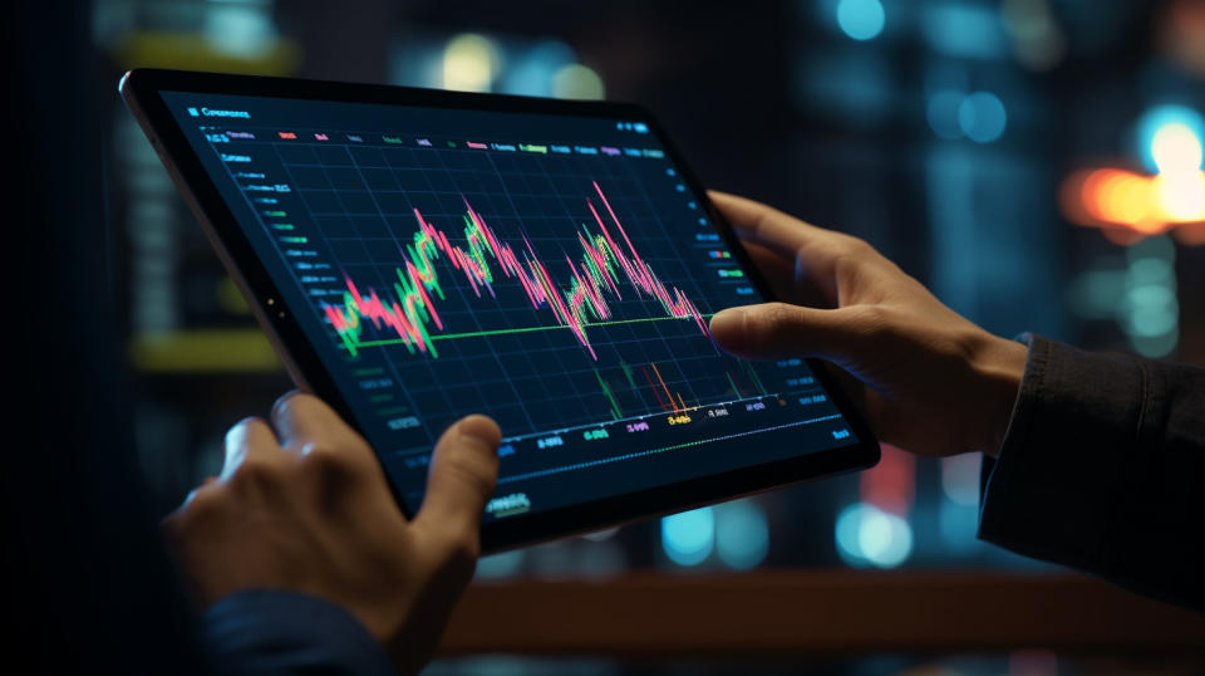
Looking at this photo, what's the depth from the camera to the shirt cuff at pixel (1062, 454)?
roughly 527 mm
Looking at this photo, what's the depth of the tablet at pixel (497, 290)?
roughly 473 mm
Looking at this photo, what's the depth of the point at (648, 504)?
roughly 455 mm
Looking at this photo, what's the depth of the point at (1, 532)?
roughly 297 mm
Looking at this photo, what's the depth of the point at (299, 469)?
roughly 380 mm
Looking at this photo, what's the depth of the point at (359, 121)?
roughly 484 mm
